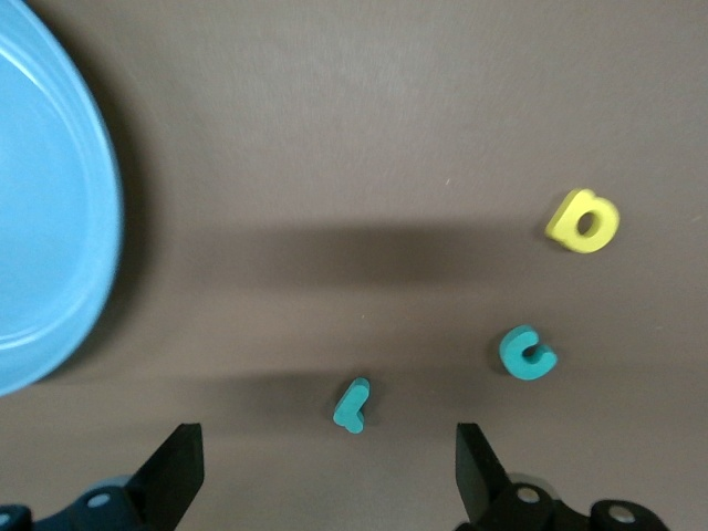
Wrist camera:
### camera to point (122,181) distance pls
about 19.6 cm

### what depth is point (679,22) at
about 17.5 cm

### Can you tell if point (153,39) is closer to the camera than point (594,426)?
yes

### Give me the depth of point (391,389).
about 21.5 cm

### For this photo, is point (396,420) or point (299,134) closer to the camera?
point (299,134)

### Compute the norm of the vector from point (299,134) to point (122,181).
about 8.5 cm

